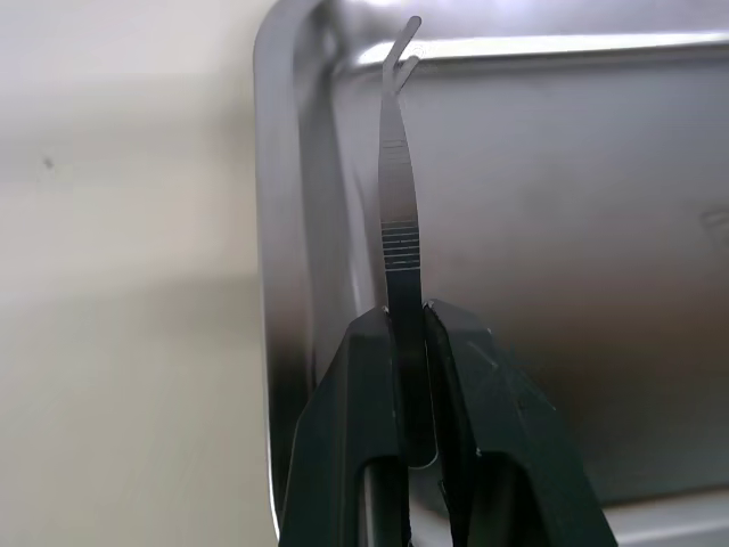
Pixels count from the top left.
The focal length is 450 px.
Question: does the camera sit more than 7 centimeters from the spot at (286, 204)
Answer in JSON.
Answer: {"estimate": true}

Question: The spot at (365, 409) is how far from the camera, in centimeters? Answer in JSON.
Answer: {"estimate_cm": 6.3}

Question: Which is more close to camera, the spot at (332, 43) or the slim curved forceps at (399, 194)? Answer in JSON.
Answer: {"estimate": "slim curved forceps at (399, 194)"}

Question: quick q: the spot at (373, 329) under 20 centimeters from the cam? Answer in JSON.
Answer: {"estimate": true}

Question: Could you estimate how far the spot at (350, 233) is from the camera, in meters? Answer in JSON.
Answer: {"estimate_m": 0.127}

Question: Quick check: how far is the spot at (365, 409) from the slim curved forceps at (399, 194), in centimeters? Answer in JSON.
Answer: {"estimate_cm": 5.0}

